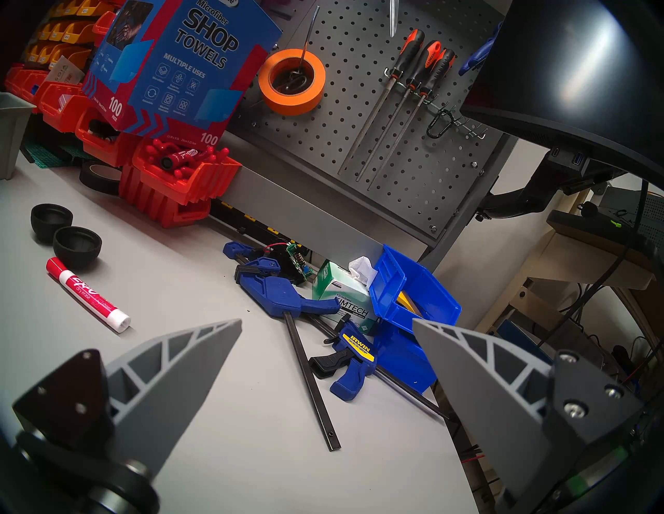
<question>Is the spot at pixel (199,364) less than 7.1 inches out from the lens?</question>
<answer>Yes.</answer>
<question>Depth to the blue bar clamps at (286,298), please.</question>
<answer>The distance from the camera to the blue bar clamps at (286,298) is 15.1 inches.</answer>
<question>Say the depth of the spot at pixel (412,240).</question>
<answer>The spot at pixel (412,240) sits 22.6 inches from the camera.</answer>
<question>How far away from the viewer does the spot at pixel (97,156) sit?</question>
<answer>The spot at pixel (97,156) appears at a camera distance of 13.0 inches.</answer>
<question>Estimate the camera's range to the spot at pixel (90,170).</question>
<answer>The spot at pixel (90,170) has a depth from the camera of 16.0 inches.</answer>
